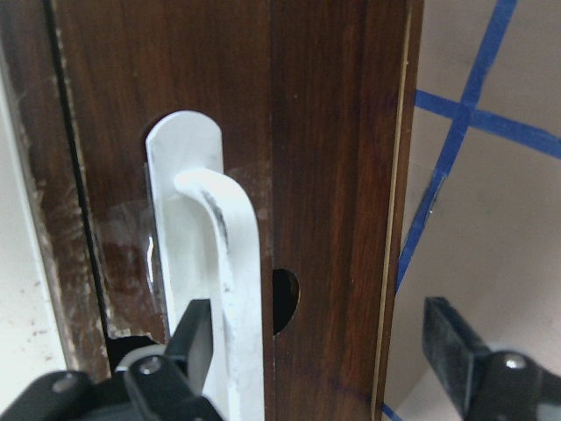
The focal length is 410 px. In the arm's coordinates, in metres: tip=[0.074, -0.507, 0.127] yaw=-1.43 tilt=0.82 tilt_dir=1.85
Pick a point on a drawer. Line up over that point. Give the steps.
Drawer: at (334, 176)
Spot straight below the gripper: (469, 228)
Offset right in the image ≈ -0.043 m
Offset up in the image ≈ 0.035 m
Image right, in the arm's axes = (cos(yaw), sin(yaw)) = (cos(-1.43), sin(-1.43)) = (0.140, -0.990)
Image up, in the arm's axes = (-sin(yaw), cos(yaw)) = (0.990, 0.140)
Move = offset right × image right + offset up × image up = -0.043 × (0.140, -0.990) + 0.035 × (0.990, 0.140) = (0.029, 0.047) m
Target = tip + move = (0.074, -0.507) + (0.029, 0.047) = (0.103, -0.460) m
Length of the move = √(0.029² + 0.047²) = 0.055 m
Lined up already (within 0.02 m)? 0.055 ≥ 0.02, so no
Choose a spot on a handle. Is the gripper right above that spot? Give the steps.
Handle: at (219, 264)
Spot straight below the gripper: (469, 228)
Offset right in the image ≈ -0.010 m
Offset up in the image ≈ 0.027 m, ignoring height (the point only appears below the landing spot because of the viewpoint)
Image right, in the arm's axes = (cos(yaw), sin(yaw)) = (cos(-1.43), sin(-1.43)) = (0.140, -0.990)
Image up, in the arm's axes = (-sin(yaw), cos(yaw)) = (0.990, 0.140)
Move = offset right × image right + offset up × image up = -0.010 × (0.140, -0.990) + 0.027 × (0.990, 0.140) = (0.025, 0.014) m
Target = tip + move = (0.074, -0.507) + (0.025, 0.014) = (0.099, -0.493) m
Length of the move = √(0.025² + 0.014²) = 0.029 m
Lined up (within 0.02 m)? 0.029 ≥ 0.02, so no
